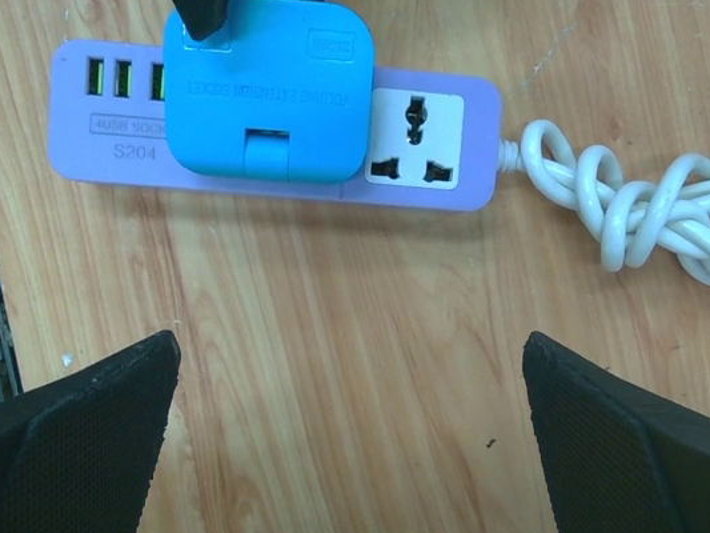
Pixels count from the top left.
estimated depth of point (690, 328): 24.1 cm.
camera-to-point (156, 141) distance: 20.2 cm.
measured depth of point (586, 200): 20.4 cm.
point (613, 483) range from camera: 9.2 cm.
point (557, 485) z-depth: 12.1 cm.
